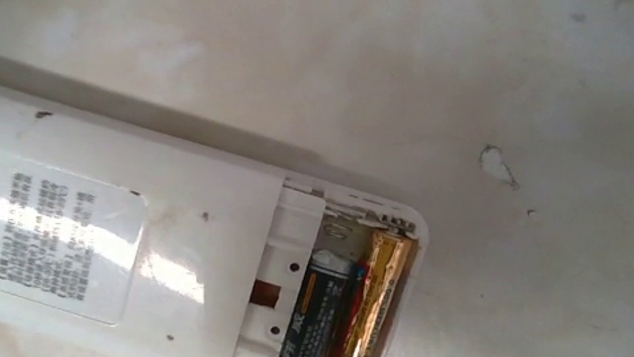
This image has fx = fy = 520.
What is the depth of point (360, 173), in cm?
12.4
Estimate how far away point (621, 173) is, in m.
0.119
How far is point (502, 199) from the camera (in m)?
0.122
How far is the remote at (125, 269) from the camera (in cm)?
11.9
